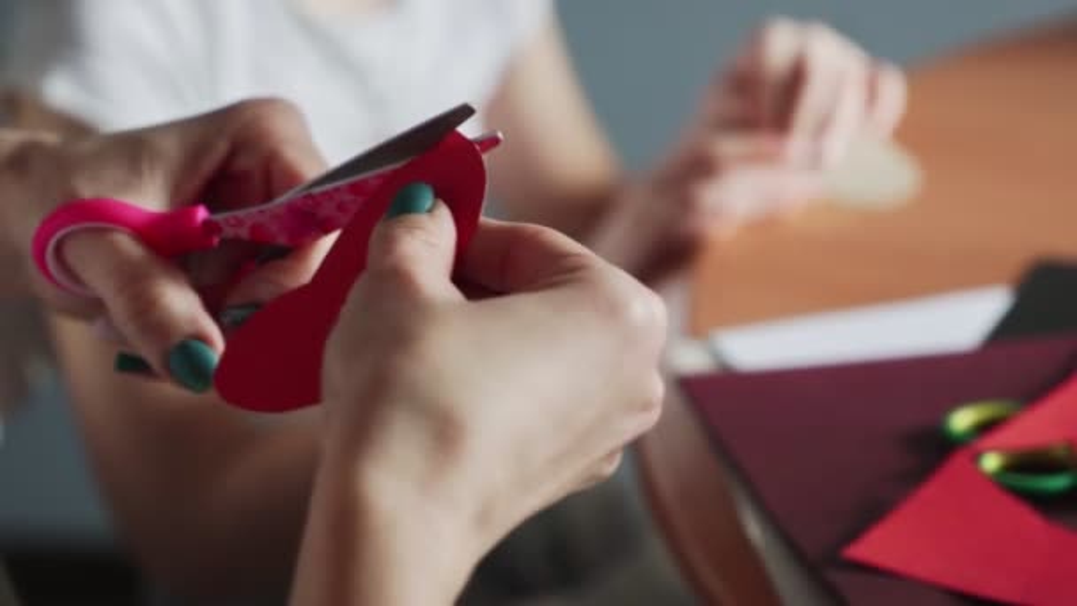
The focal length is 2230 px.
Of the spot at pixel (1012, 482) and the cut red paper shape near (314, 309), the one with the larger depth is the spot at pixel (1012, 482).
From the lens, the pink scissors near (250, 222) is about 0.676 m away.
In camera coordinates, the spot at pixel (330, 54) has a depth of 1.012 m.
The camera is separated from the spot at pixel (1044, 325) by 0.841 m.
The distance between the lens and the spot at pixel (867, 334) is 0.859 m.
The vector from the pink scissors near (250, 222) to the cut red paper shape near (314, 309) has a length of 0.057 m.
